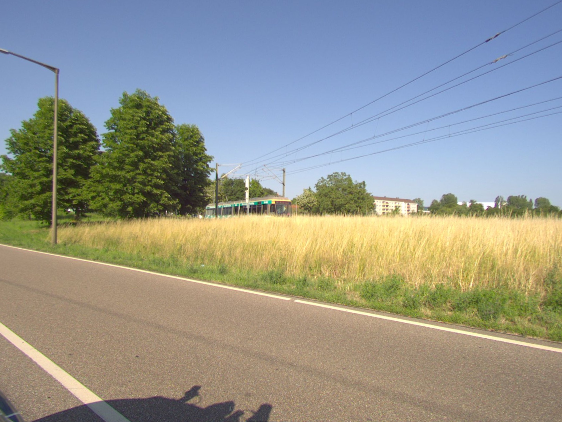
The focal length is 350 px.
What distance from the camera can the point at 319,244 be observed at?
9917 millimetres

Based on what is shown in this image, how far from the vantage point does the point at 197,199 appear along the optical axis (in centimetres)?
3259

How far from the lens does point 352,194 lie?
78.0 metres

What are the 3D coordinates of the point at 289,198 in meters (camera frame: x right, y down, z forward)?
(0.83, -1.24, 37.60)

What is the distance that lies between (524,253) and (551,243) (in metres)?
0.49

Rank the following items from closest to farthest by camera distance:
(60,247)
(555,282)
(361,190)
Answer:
(555,282) → (60,247) → (361,190)

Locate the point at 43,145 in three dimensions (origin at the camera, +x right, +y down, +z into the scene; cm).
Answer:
(-1909, -507, 2706)

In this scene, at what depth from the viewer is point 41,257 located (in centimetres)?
1282

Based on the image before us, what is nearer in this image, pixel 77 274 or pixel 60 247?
pixel 77 274

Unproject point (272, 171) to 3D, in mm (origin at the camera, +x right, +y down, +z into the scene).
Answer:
(-1097, -4921, 44523)

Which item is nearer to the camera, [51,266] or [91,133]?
[51,266]

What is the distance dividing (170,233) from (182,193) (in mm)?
17220

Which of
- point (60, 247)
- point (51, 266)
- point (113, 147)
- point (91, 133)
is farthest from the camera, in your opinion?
point (91, 133)

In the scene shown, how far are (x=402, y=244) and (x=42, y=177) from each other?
27.8m

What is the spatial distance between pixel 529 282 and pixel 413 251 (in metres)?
2.38

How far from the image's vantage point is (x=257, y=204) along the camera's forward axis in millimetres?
41523

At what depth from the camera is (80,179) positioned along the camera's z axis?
28.1 meters

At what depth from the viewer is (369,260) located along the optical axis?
773cm

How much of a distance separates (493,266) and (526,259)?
50 cm

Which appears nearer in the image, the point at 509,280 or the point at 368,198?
the point at 509,280

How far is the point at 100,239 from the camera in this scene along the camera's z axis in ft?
50.5

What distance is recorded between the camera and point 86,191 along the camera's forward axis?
26.1 meters

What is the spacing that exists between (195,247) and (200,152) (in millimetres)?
23856
